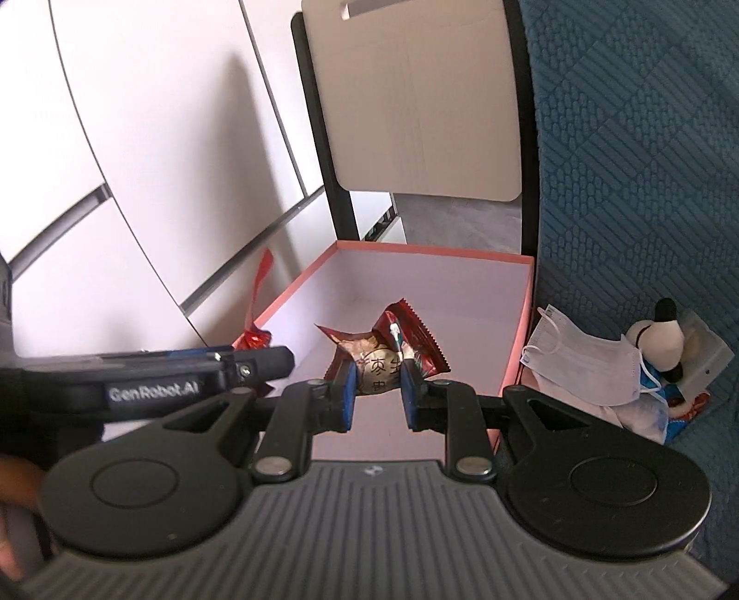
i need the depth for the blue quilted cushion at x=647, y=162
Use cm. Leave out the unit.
25.4
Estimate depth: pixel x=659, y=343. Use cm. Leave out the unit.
26.9
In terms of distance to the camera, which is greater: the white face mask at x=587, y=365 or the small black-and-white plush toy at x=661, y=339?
white face mask
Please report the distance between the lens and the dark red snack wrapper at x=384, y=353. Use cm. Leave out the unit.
14.7
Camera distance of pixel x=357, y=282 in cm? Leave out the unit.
56.8
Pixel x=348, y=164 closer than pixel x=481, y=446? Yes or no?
No.
